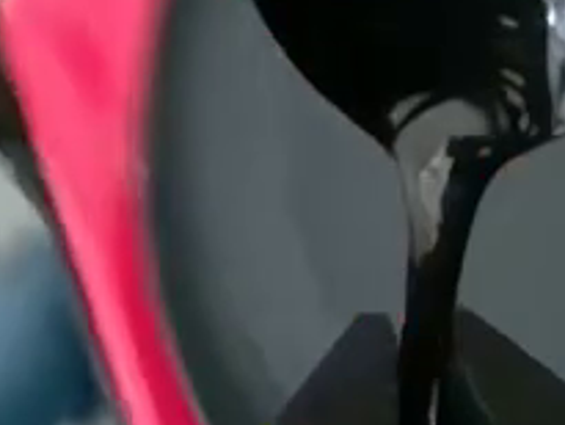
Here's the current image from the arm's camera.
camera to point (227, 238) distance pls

9.3 in

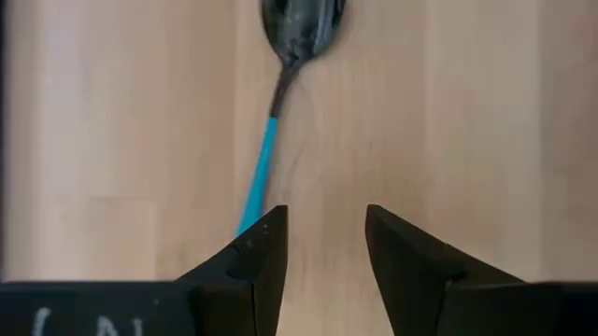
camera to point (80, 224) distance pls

6.9 in

